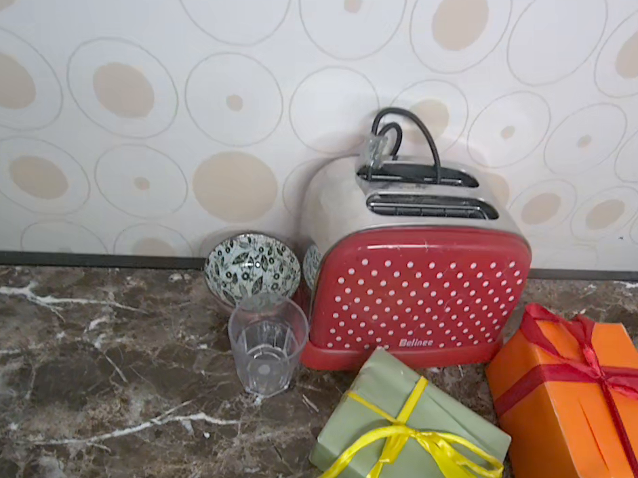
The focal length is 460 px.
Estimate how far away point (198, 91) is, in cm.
48.5
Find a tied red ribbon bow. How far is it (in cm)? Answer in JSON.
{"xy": [628, 382], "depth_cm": 48.5}
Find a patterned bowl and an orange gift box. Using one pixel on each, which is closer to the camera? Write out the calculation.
Patterned bowl: at (253, 263), depth: about 61.2 cm
Orange gift box: at (584, 410), depth: about 47.0 cm
Compare the depths: 47.0 < 61.2
Answer: orange gift box
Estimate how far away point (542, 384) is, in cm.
48.5
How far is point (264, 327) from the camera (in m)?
0.533
